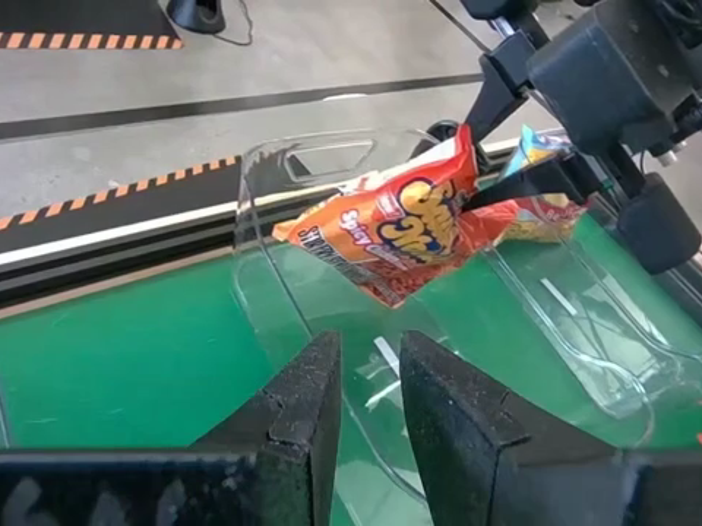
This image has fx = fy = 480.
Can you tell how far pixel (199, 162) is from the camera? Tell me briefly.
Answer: The z-distance from the camera to pixel (199, 162) is 5.1 ft.
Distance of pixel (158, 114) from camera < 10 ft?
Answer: Yes.
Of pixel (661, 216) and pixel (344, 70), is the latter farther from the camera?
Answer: Yes.
